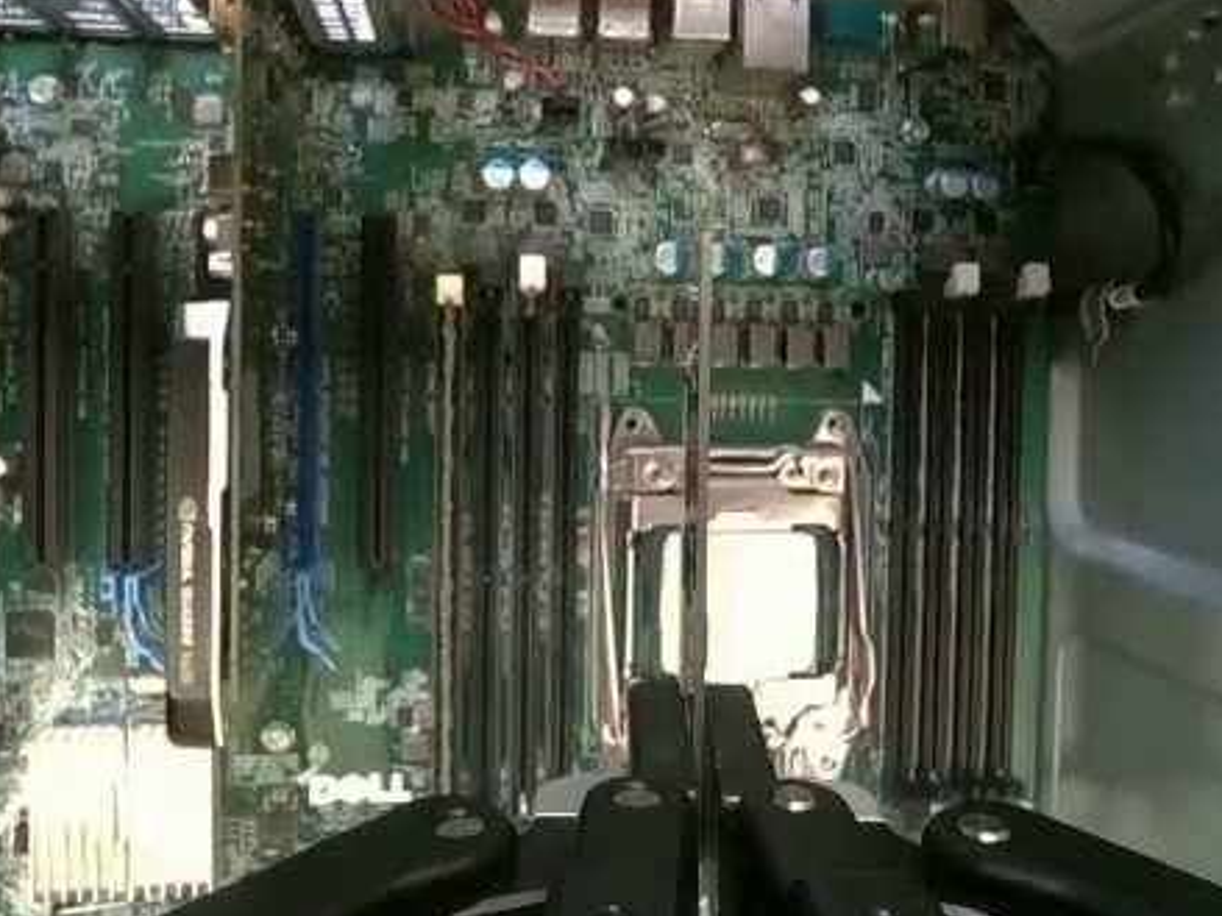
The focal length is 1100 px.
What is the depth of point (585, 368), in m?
0.29
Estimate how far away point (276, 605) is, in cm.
25.2
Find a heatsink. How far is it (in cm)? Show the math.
Location: (109, 814)
Endpoints: (27, 817), (213, 810)
Size in the image = sqrt((213 - 27)^2 + (817 - 810)^2) = 186 px
Actual size ≈ 4.5 cm
Distance from the camera = focal length * actual size / size in the image = 1100 * 4.5 / 186 = 26.6 cm
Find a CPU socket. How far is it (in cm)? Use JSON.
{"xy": [764, 605], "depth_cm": 29.4}
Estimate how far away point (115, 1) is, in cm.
24.7
